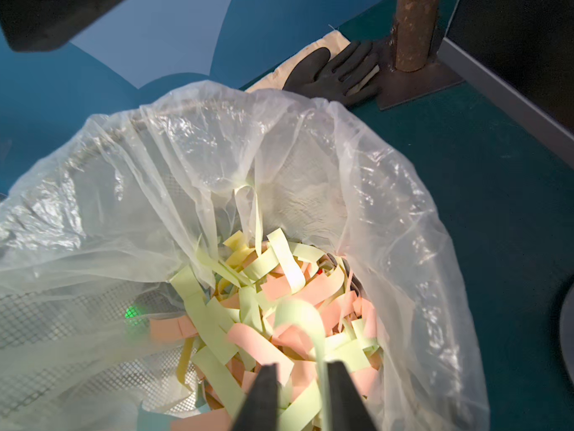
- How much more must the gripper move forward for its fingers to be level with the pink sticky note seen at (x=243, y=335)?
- It's 13.3 centimetres.
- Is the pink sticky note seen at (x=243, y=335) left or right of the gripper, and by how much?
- Maybe 5.2 centimetres to the left.
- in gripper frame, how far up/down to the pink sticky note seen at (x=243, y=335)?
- Move 12.5 centimetres down.
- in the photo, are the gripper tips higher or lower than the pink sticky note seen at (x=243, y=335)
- In the photo, the gripper tips appear lower than the pink sticky note seen at (x=243, y=335).
